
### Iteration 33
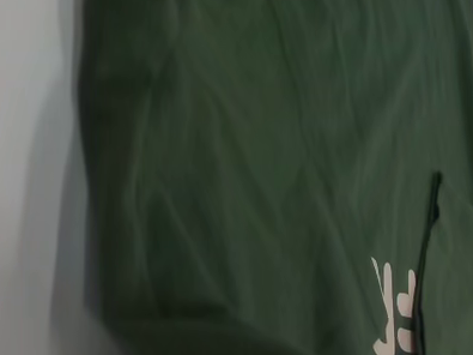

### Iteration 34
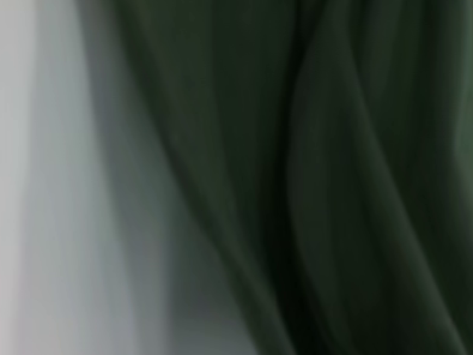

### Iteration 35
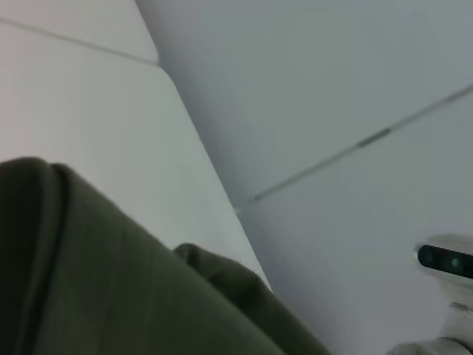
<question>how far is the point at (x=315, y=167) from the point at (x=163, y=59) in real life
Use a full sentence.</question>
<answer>Measured point to point, the point at (x=163, y=59) and the point at (x=315, y=167) are 23.7 cm apart.</answer>
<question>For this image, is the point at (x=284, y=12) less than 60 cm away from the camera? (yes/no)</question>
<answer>no</answer>
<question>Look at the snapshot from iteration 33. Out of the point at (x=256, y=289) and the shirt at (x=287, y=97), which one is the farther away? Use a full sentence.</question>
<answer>Of the point at (x=256, y=289) and the shirt at (x=287, y=97), the one with the larger depth is the shirt at (x=287, y=97).</answer>
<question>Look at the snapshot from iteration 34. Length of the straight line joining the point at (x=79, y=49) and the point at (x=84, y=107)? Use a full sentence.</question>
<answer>The point at (x=79, y=49) and the point at (x=84, y=107) sit about 1.4 cm from each other.</answer>
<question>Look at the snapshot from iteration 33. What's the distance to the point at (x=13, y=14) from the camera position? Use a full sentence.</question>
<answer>The range from the camera to the point at (x=13, y=14) is 21.7 cm.</answer>
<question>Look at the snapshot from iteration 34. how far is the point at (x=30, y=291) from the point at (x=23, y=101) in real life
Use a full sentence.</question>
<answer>The vector from the point at (x=23, y=101) to the point at (x=30, y=291) has a length of 4.5 cm.</answer>
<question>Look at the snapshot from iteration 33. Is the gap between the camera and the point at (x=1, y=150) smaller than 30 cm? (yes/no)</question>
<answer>yes</answer>
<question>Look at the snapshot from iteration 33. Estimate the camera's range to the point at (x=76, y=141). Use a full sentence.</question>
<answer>The scene depth at the point at (x=76, y=141) is 22.8 cm.</answer>
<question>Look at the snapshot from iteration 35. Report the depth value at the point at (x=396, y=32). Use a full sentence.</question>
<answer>The range from the camera to the point at (x=396, y=32) is 81.7 cm.</answer>
